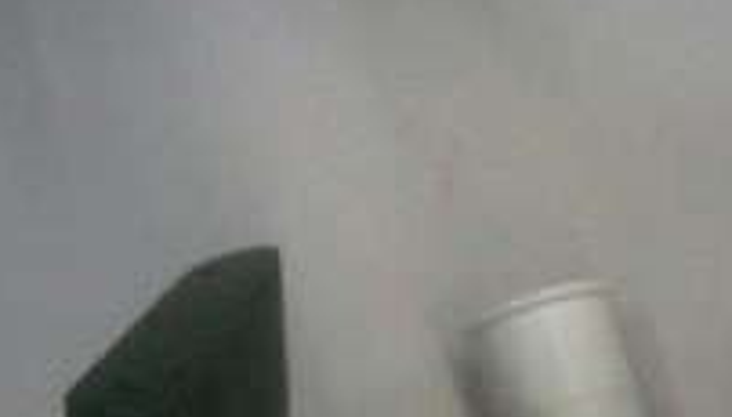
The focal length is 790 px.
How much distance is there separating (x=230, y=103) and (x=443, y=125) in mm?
47

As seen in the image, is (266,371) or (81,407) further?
(266,371)

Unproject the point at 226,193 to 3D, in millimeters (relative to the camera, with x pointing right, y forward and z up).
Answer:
(-28, 170, 3)

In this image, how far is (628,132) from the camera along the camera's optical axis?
160 mm

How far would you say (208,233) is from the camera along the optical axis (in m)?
0.17

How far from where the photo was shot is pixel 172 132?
0.585 ft

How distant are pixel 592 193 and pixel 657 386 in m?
0.04

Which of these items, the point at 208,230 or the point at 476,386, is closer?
the point at 476,386

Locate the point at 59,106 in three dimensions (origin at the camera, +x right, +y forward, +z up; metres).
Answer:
(-0.067, 0.186, 0.022)

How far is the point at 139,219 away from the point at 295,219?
0.109 ft

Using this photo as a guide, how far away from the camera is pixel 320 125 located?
17.3 centimetres

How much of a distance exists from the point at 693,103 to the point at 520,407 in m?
0.08

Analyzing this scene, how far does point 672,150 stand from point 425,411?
0.239ft

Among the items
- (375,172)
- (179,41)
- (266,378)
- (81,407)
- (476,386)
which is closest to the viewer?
(81,407)

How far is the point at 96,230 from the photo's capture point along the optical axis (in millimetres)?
173

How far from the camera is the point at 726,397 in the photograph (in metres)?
0.14

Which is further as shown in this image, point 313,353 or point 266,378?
point 313,353

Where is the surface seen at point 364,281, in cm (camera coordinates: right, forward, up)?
(0.0, 15.8, -1.5)

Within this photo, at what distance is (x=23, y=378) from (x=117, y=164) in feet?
0.16

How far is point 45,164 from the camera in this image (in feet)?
0.59

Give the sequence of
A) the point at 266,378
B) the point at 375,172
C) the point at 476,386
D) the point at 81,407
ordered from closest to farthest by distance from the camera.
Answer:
the point at 81,407 < the point at 266,378 < the point at 476,386 < the point at 375,172

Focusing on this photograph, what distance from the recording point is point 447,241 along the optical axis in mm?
158

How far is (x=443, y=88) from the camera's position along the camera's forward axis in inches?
6.74
